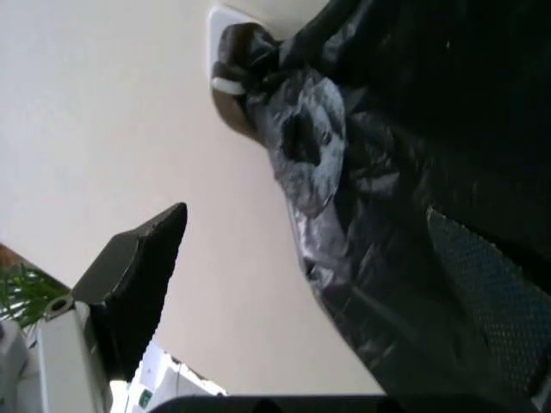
Comparing the spot at pixel x=153, y=206 and the spot at pixel x=250, y=361, the more distant object is the spot at pixel x=250, y=361.
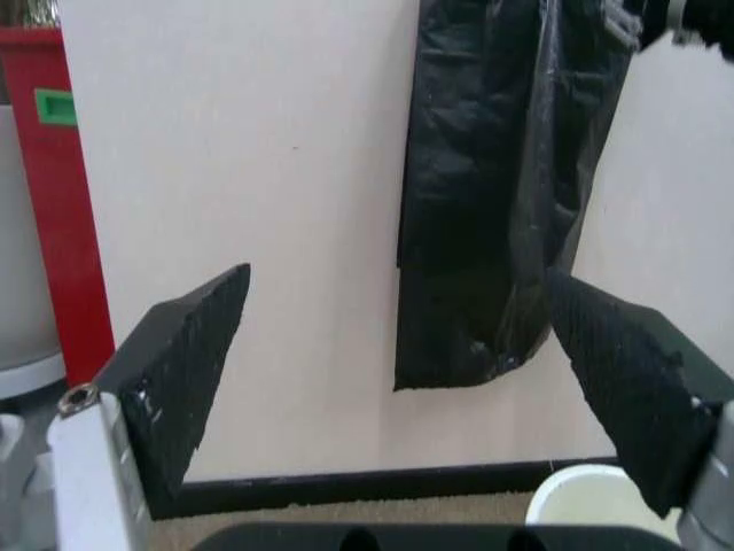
Comparing the spot at pixel x=655, y=122 and the spot at pixel x=209, y=127, the more distant object is the spot at pixel x=655, y=122.
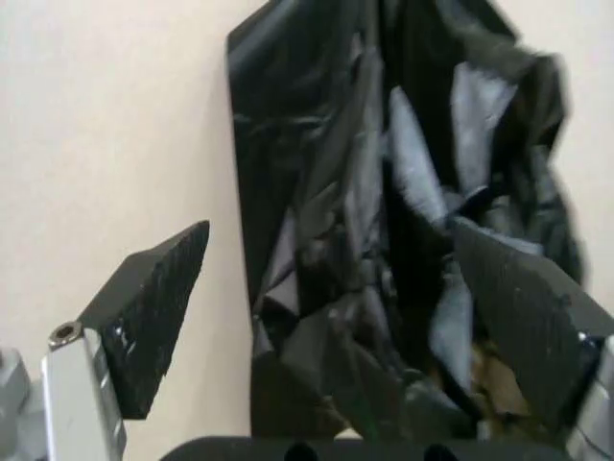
Comparing the spot at pixel x=106, y=269 and the spot at pixel x=214, y=297, the more distant object is the spot at pixel x=214, y=297.
